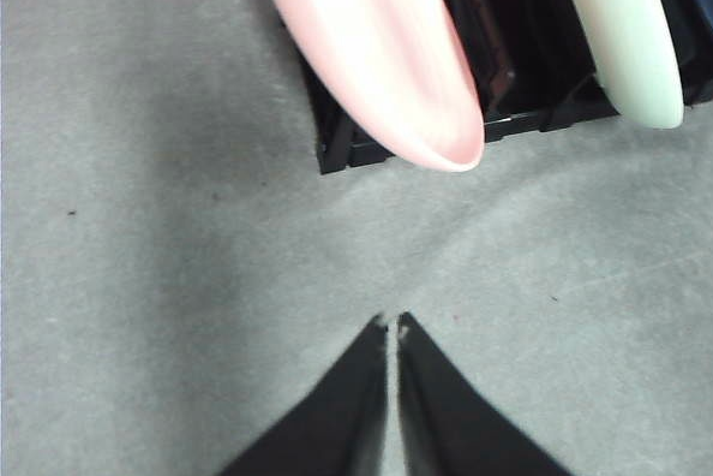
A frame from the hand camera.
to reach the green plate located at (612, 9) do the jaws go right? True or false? true
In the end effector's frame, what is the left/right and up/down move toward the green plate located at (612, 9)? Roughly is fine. right: 10 cm, then up: 7 cm
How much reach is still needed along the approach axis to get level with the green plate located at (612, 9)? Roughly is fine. 16 cm
